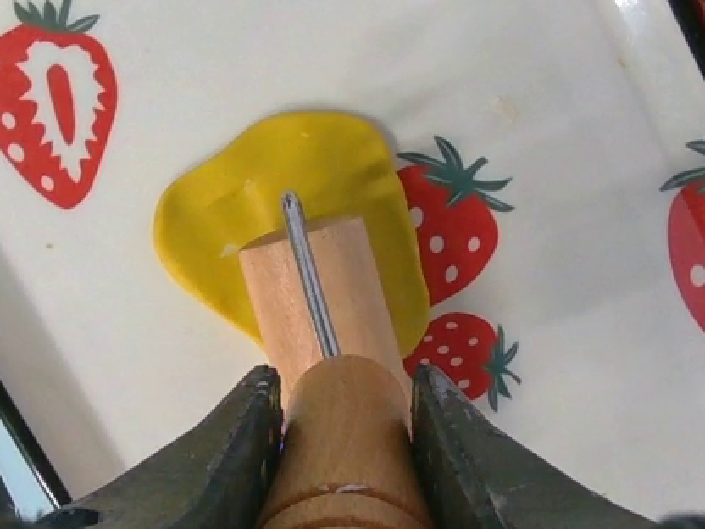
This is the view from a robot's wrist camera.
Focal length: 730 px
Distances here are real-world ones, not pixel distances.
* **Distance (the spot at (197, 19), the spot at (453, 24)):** 87 millimetres.
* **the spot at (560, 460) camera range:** 264 millimetres.
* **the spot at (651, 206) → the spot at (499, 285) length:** 64 millimetres.
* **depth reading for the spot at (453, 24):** 257 millimetres.
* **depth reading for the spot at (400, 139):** 256 millimetres.
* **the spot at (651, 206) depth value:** 266 millimetres.
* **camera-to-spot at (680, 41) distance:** 258 millimetres.
